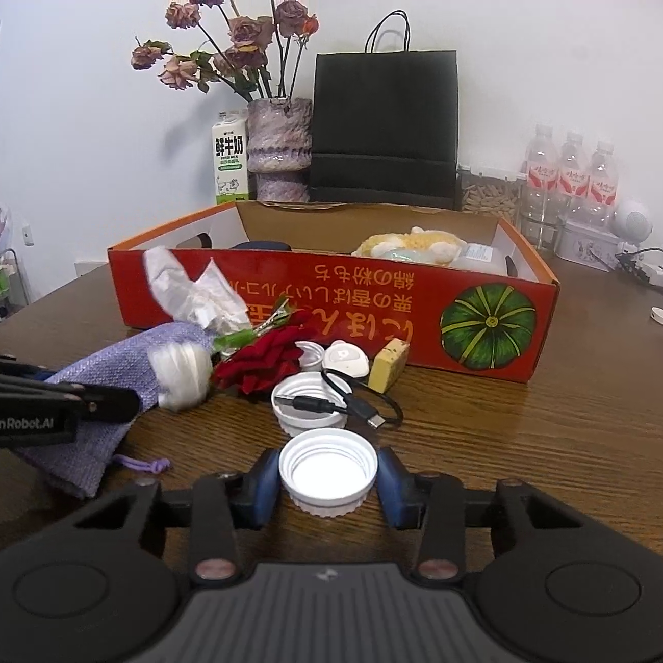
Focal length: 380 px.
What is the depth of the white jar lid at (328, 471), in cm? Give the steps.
Actual size ≈ 3.6 cm
Edge pixels: (328, 428), (328, 516)
Size in pixels = 516 - 428 = 88 px
Depth = focal length × actual size / size in pixels = 380 × 3.6 / 88 = 15.5 cm
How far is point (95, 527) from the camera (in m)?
0.069
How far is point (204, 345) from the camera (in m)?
0.219
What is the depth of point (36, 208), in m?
1.093
